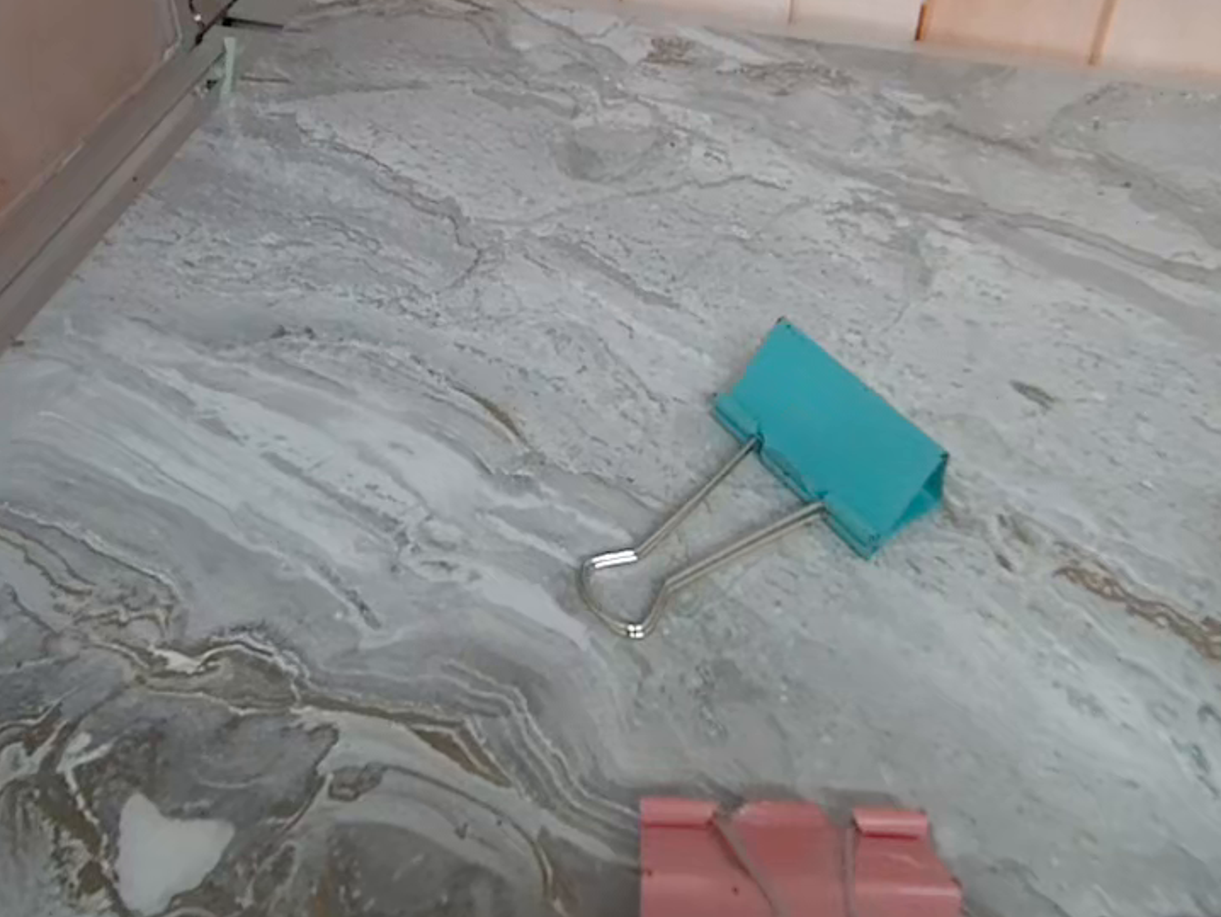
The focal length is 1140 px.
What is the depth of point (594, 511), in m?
0.255
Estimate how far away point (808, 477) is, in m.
0.255
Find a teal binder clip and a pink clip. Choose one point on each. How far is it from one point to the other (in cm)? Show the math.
Teal binder clip: at (801, 414), depth: about 26.1 cm
Pink clip: at (779, 897), depth: about 18.4 cm
Gap across the image: about 6.9 cm
Depth gap = 26.1 - 18.4 = 7.7 cm
Total distance = sqrt(gap across the image^2 + depth gap^2) = sqrt(6.9^2 + 7.7^2) = 10.3 cm
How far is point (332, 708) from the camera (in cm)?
22.1
